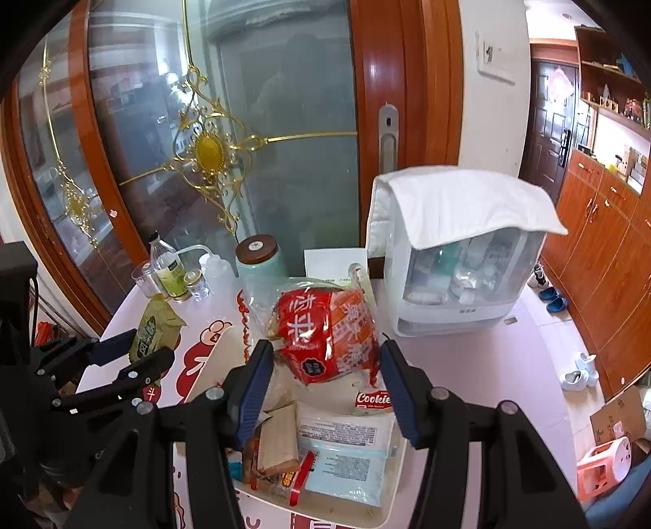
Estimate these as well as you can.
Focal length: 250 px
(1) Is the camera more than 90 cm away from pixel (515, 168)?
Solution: No.
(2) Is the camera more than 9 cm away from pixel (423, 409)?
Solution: No.
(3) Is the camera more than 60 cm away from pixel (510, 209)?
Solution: No.
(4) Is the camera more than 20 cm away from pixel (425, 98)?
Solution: Yes.
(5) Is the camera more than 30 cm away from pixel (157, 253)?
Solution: Yes.
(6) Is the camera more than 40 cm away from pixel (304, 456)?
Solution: No.
